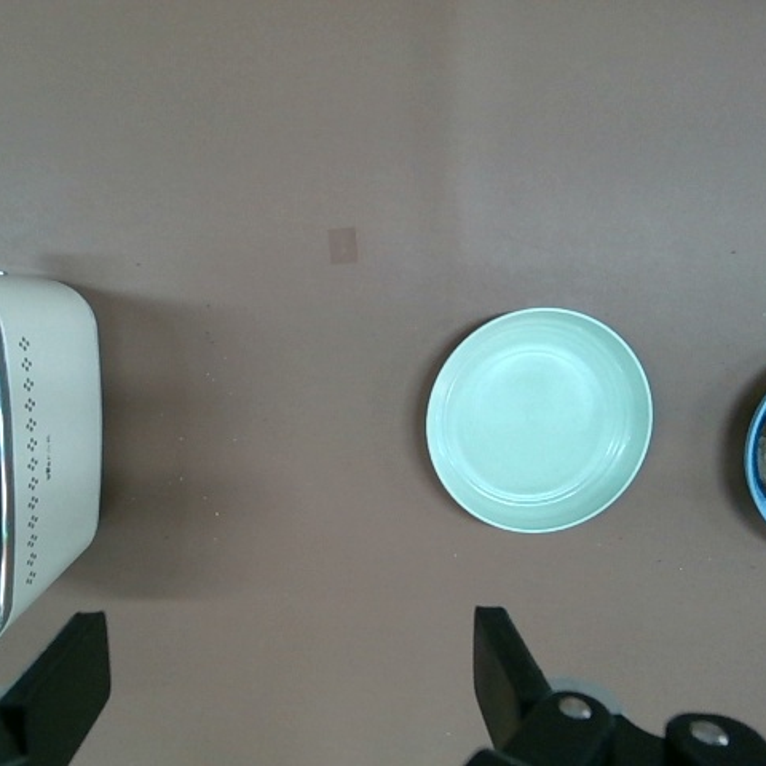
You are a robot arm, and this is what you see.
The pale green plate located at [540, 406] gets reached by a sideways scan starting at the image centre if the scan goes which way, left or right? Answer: Right.
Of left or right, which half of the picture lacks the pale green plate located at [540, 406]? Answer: Left.
